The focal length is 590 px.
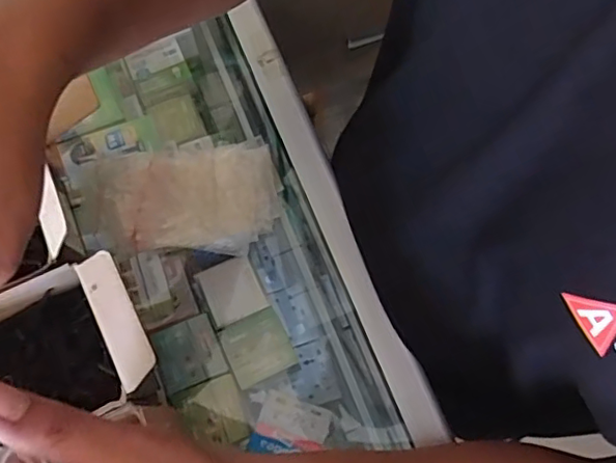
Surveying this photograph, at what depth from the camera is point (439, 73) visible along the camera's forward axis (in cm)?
30.0

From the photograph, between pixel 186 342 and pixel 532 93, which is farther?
pixel 186 342

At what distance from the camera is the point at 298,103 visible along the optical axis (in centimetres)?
49.2

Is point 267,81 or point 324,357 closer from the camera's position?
point 267,81

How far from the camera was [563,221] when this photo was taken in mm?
245

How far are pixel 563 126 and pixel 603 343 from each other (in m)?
0.091

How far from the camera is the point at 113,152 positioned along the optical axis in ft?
1.810

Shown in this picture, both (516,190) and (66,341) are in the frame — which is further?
(66,341)

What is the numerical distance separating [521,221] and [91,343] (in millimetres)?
272

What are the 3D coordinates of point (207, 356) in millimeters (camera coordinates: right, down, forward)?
(-95, 119, 556)

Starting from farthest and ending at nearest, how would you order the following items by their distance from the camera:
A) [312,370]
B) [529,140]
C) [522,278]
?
[312,370] > [522,278] > [529,140]

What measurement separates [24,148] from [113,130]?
0.348 metres

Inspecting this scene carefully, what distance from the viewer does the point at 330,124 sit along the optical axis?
1.093 metres

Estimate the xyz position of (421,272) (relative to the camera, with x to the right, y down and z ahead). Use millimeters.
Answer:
(72, 26, 374)

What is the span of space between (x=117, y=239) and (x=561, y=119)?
1.057ft

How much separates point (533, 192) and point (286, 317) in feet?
2.170

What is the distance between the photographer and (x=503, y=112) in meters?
0.260

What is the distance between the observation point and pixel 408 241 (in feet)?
1.201

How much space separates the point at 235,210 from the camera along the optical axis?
0.451m

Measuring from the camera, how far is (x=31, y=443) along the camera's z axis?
0.764 ft

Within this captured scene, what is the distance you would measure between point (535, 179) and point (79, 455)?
0.735 feet

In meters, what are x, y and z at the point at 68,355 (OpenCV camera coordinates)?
(-0.156, 0.081, 0.382)

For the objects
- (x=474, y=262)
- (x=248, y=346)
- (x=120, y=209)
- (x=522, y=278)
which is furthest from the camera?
(x=248, y=346)
